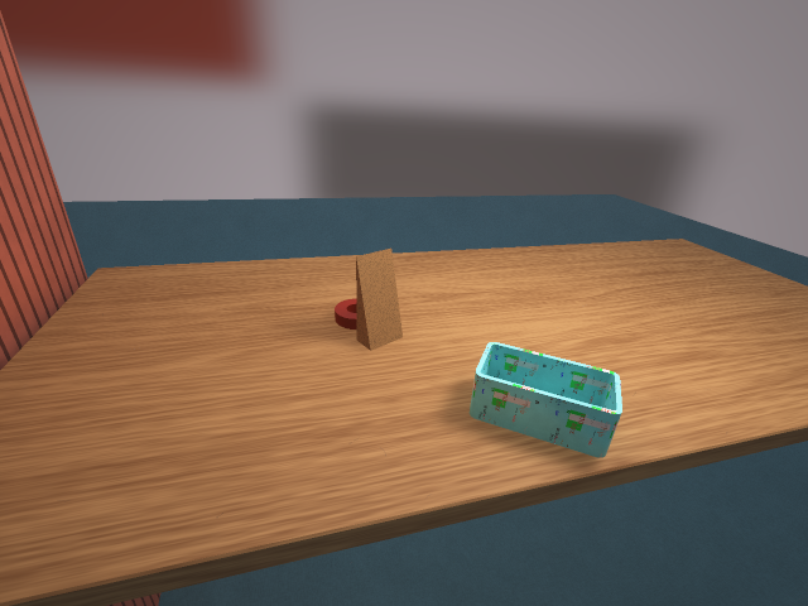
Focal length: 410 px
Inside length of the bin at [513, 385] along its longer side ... 14.1 centimeters
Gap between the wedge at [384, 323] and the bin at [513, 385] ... 14.6 centimeters
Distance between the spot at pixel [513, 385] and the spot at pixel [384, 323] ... 22.7 centimeters
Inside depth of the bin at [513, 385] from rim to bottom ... 5.5 centimeters
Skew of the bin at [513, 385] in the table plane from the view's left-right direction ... 23°
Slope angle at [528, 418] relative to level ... 90°
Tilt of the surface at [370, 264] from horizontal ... 75°
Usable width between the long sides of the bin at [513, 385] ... 6.9 centimeters
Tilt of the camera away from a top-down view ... 63°
